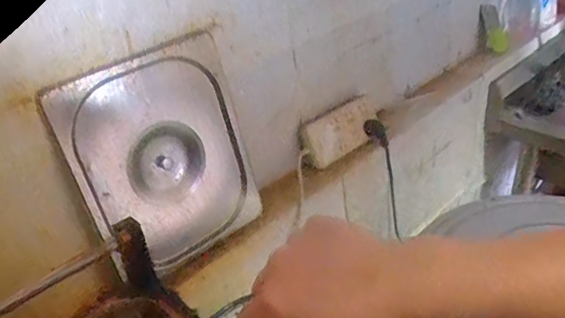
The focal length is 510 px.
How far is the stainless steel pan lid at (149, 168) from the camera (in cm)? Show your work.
Edge pixels: (115, 61), (191, 258)
Actual span ≈ 30.8 cm
Apparent span = √((191 - 115)² + (258 - 61)²) = 211 px
Distance = focal length × actual span / apparent span = 510 × 30.8 / 211 = 74.4 cm
